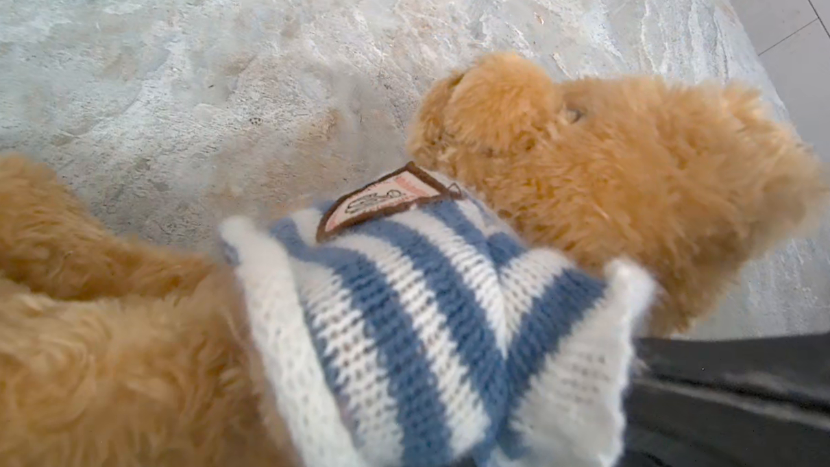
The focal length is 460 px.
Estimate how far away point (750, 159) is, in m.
0.12
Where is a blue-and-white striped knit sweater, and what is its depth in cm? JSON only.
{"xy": [440, 339], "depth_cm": 7.4}
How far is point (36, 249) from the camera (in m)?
0.13
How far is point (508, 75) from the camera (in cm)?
14.2
